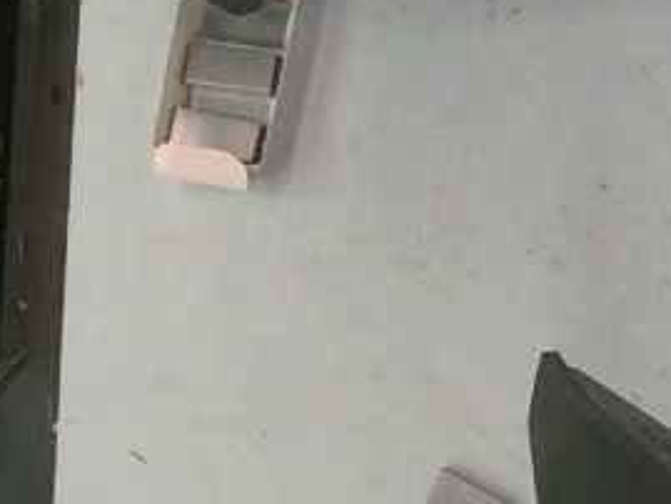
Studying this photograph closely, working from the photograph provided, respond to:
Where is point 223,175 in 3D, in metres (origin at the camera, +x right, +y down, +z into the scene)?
(-0.034, -0.022, 0.318)

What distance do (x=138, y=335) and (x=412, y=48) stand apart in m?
0.12

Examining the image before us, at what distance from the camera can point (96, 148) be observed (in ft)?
1.08

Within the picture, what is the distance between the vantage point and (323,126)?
32.1 centimetres

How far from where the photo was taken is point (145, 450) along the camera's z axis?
314mm

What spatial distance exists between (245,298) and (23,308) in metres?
0.07

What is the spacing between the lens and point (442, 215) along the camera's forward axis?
1.028 feet

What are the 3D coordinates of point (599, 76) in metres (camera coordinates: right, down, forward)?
(0.076, -0.051, 0.314)

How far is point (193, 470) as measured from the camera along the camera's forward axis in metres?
0.31

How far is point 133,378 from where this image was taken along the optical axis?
31.8 cm

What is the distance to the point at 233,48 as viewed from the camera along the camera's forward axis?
12.63 inches

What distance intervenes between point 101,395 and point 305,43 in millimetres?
122

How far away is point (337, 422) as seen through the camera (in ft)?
1.01

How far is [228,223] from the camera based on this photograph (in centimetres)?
32.1

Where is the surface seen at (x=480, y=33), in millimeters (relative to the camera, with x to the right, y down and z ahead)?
(42, -64, 320)
